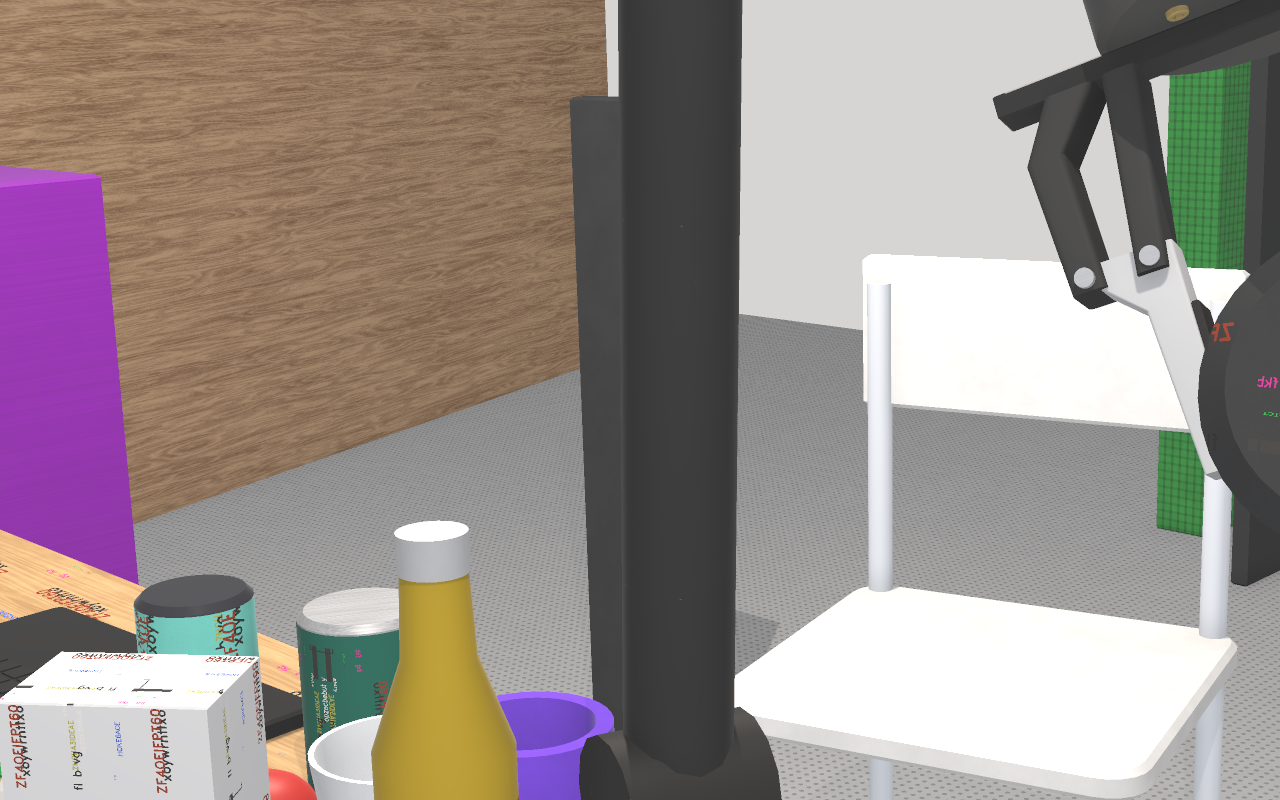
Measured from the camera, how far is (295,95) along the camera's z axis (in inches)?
180.62

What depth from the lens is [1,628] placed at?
1.319 m

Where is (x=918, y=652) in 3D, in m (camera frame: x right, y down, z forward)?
(0.293, 0.265, 1.931)

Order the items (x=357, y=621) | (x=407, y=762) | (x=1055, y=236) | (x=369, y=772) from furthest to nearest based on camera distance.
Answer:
(x=357, y=621)
(x=369, y=772)
(x=407, y=762)
(x=1055, y=236)

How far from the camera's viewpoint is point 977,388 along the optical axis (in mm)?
2033

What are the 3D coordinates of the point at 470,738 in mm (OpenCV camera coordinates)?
(-68, 136, 738)

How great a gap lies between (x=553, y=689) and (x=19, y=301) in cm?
135.7

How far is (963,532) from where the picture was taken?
395.4cm

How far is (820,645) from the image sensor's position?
77.22 inches

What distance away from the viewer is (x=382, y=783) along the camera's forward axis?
745 mm

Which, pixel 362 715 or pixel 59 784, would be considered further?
pixel 362 715

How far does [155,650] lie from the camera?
1.010 m

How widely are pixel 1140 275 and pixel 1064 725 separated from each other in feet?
4.568

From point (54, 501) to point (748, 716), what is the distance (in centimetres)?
150.1

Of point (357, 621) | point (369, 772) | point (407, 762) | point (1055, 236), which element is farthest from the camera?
point (357, 621)

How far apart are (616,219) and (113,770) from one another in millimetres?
1841

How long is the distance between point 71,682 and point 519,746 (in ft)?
1.116

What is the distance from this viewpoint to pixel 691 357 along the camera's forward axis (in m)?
0.697

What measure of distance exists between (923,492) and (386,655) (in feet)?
11.065

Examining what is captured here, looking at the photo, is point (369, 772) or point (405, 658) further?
point (369, 772)

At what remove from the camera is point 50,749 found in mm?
761

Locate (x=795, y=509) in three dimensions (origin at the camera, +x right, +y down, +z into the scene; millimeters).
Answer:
(353, 249, 4173)
